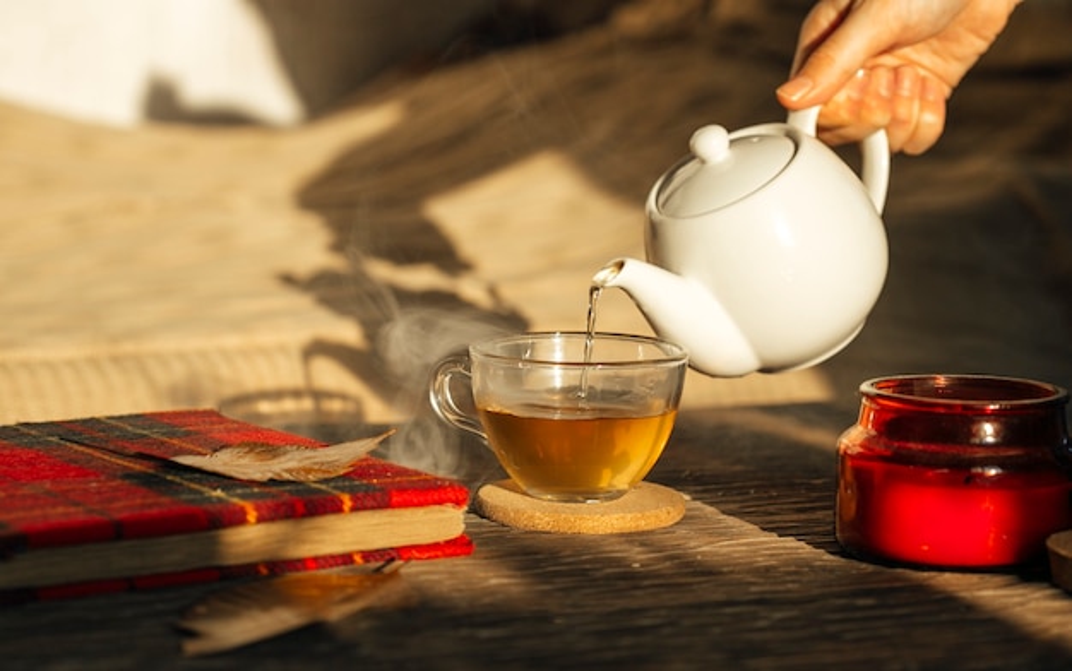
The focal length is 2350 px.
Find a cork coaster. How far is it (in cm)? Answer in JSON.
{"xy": [581, 514], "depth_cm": 100.8}
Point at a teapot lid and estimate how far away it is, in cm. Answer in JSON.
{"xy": [723, 170], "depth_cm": 106.3}
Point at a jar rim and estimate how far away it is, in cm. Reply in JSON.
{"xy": [966, 391], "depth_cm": 100.0}
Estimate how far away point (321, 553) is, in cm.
93.1
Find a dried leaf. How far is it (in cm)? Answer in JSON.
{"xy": [285, 606], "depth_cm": 87.9}
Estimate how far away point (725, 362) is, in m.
1.070
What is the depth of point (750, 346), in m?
1.071
